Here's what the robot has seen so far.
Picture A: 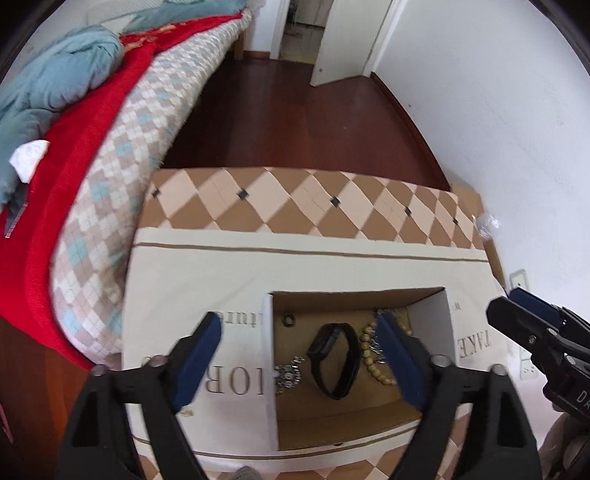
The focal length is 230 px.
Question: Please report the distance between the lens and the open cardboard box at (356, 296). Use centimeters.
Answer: approximately 18.6 cm

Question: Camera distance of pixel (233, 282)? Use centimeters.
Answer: approximately 23.1 cm

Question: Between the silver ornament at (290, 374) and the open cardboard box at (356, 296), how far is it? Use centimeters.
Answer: approximately 10.0 cm

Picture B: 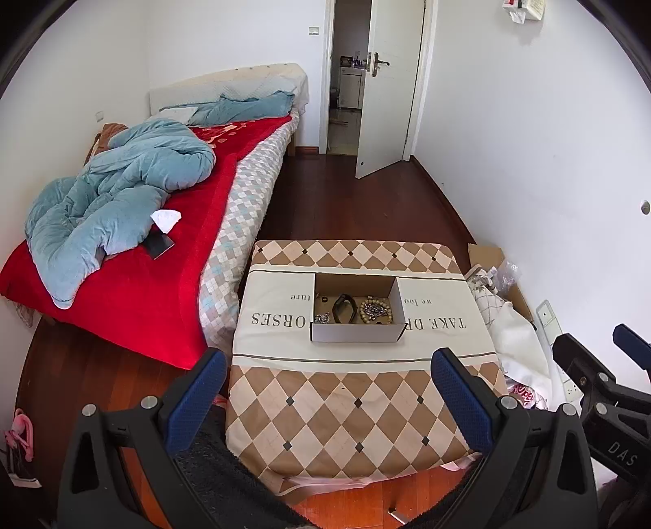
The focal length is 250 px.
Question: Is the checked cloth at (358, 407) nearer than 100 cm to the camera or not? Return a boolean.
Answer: true

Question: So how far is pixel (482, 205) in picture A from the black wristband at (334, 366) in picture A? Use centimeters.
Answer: approximately 101.5 cm

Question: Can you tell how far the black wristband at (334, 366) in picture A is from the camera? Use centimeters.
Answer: approximately 20.7 cm

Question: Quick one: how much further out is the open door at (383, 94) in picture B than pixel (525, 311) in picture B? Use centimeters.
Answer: approximately 65.1 cm

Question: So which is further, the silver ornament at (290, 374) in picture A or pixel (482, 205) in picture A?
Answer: pixel (482, 205) in picture A

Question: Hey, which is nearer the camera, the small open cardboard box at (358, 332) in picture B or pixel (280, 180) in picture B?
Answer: the small open cardboard box at (358, 332) in picture B

